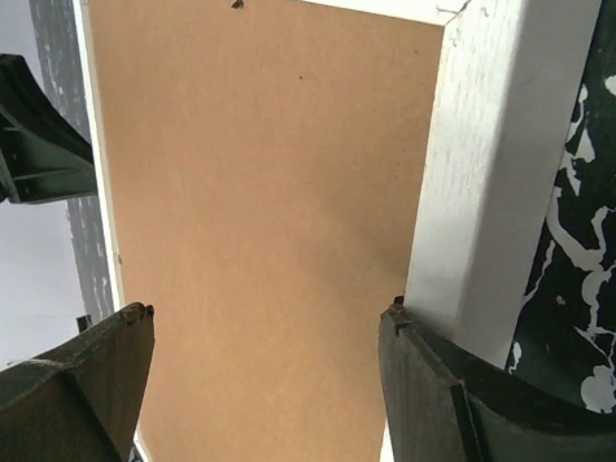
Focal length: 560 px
[INFO] which farther point x=245, y=161 or point x=160, y=39: point x=160, y=39
[INFO] point x=571, y=199 depth from viewpoint (centimetres): 13
[INFO] which nearer point x=607, y=90 or point x=486, y=460: point x=486, y=460
[INFO] straight-line distance point x=571, y=199 to point x=161, y=47 (centimetres): 20
[INFO] lens-to-point x=161, y=47 distance (centimetres): 27
[INFO] point x=182, y=97 depth value (centimetres): 26
